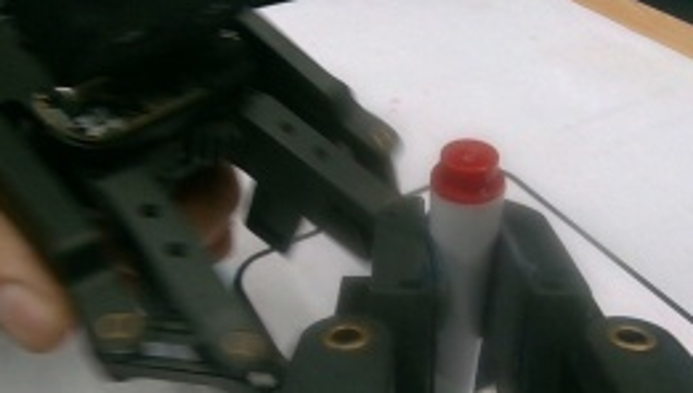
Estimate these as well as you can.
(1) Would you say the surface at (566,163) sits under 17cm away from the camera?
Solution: nope
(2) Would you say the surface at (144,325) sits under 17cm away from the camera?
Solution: yep
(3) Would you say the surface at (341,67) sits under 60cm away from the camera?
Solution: yep
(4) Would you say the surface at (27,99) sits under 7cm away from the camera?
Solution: nope
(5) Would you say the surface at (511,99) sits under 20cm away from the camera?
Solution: nope
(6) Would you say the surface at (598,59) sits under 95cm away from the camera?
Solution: yep
